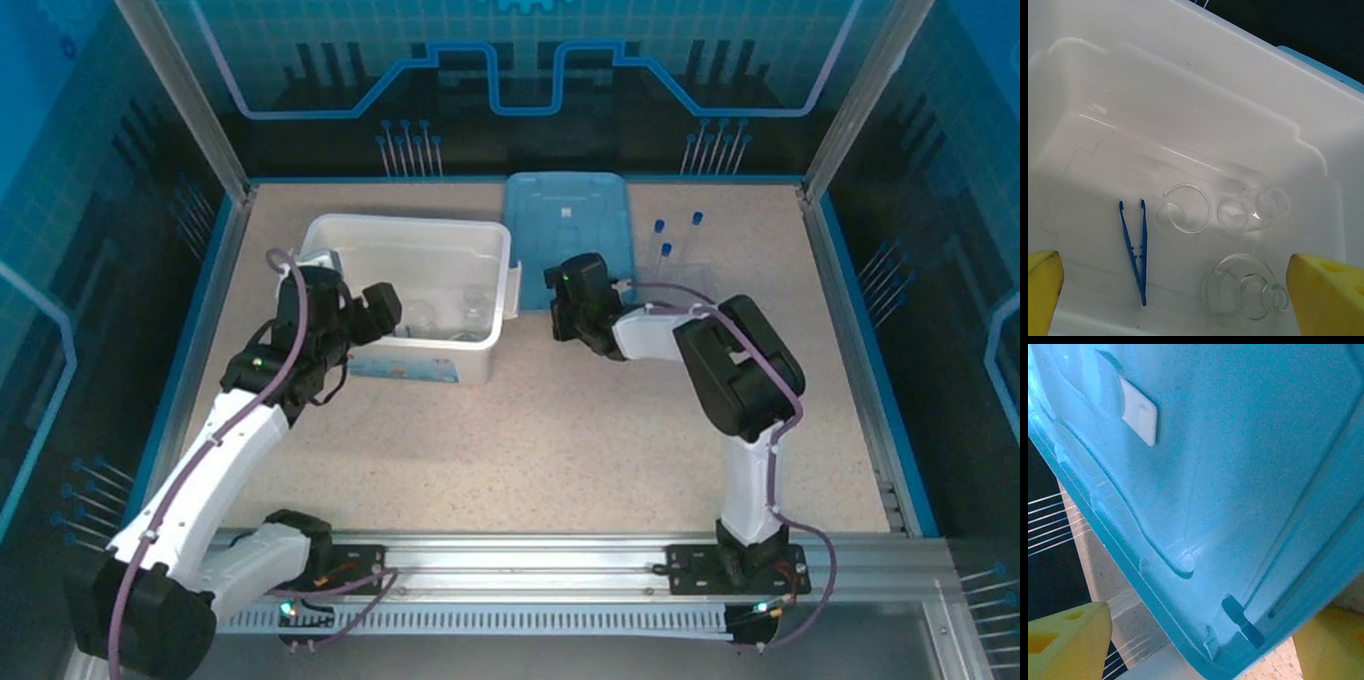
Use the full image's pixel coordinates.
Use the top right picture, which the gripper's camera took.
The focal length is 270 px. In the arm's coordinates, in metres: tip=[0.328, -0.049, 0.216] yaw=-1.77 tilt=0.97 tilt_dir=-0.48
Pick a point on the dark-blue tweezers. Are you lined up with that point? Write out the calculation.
Dark-blue tweezers: at (1144, 262)
Going straight down, the gripper lands at: (1097, 284)
Offset right in the image ~ 0.046 m
Offset up in the image ~ 0.021 m
Image right, in the arm's axes = (cos(yaw), sin(yaw)) = (cos(-1.77), sin(-1.77)) = (-0.198, -0.980)
Image up, in the arm's axes = (-sin(yaw), cos(yaw)) = (0.980, -0.198)
Move = offset right * image right + offset up * image up = 0.046 * (-0.198, -0.980) + 0.021 * (0.980, -0.198) = (0.011, -0.049) m
Goal = tip + move = (0.328, -0.049) + (0.011, -0.049) = (0.339, -0.098) m
Length of the move = sqrt(0.011**2 + (-0.049)**2) = 0.050 m
Lined up (within 0.02 m)? 0.050 >= 0.02, so no
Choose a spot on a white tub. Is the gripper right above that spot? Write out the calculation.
White tub: at (1191, 91)
Going straight down, the gripper lands at: (1097, 284)
Offset right in the image ~ 0.055 m
Offset up in the image ~ 0.171 m
Image right, in the arm's axes = (cos(yaw), sin(yaw)) = (cos(-1.77), sin(-1.77)) = (-0.198, -0.980)
Image up, in the arm's axes = (-sin(yaw), cos(yaw)) = (0.980, -0.198)
Move = offset right * image right + offset up * image up = 0.055 * (-0.198, -0.980) + 0.171 * (0.980, -0.198) = (0.157, -0.088) m
Goal = tip + move = (0.328, -0.049) + (0.157, -0.088) = (0.485, -0.137) m
Length of the move = sqrt(0.157**2 + (-0.088)**2) = 0.180 m
Lined up (within 0.02 m)? 0.180 >= 0.02, so no
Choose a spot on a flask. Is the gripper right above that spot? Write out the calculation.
Flask: at (1243, 290)
Going straight down, the gripper lands at: (1097, 284)
Offset right in the image ~ 0.167 m
Offset up in the image ~ -0.003 m
Image right, in the arm's axes = (cos(yaw), sin(yaw)) = (cos(-1.77), sin(-1.77)) = (-0.198, -0.980)
Image up, in the arm's axes = (-sin(yaw), cos(yaw)) = (0.980, -0.198)
Move = offset right * image right + offset up * image up = 0.167 * (-0.198, -0.980) + (-0.003) * (0.980, -0.198) = (-0.036, -0.163) m
Goal = tip + move = (0.328, -0.049) + (-0.036, -0.163) = (0.292, -0.212) m
Length of the move = sqrt((-0.036)**2 + (-0.163)**2) = 0.167 m
Lined up (within 0.02 m)? 0.167 >= 0.02, so no
